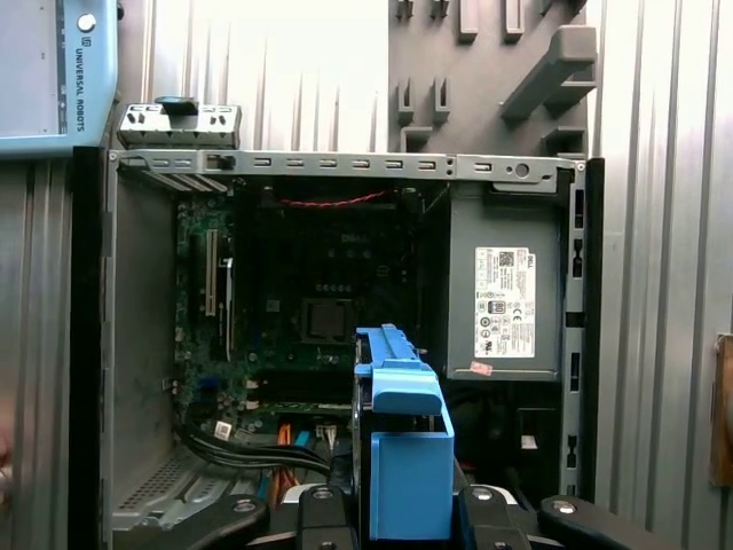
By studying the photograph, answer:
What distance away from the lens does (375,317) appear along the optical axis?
0.458 meters

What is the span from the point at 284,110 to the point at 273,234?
0.134m

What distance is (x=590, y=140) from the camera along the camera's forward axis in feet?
1.567

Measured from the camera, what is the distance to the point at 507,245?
12.51 inches

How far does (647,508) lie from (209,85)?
25.57 inches

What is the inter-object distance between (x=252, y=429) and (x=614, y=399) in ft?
1.247

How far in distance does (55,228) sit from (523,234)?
1.533 ft

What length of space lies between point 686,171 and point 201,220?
0.513m

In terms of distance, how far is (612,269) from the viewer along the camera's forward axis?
47.8 cm

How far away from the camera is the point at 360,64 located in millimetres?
474

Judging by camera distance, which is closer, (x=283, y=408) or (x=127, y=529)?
(x=127, y=529)

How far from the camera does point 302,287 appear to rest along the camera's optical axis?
0.457m

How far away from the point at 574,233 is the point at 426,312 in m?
0.175

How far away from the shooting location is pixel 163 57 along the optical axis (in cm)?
47.5

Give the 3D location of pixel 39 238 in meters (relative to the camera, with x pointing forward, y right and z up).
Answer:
(0.474, -0.347, 0.044)

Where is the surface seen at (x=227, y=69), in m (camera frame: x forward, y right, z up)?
(0.475, -0.148, 0.223)

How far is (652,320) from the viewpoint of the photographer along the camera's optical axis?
1.569ft

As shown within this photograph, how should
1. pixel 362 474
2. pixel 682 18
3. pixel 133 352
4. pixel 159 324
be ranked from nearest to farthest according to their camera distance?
pixel 362 474 < pixel 133 352 < pixel 159 324 < pixel 682 18

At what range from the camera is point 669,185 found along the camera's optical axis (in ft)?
1.568

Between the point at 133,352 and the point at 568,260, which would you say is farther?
the point at 133,352

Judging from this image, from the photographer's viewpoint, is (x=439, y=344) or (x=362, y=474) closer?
(x=362, y=474)

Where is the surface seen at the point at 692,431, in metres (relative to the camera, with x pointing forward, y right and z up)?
(0.479, 0.348, -0.161)

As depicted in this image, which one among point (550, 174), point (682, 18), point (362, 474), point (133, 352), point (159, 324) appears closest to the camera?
point (362, 474)
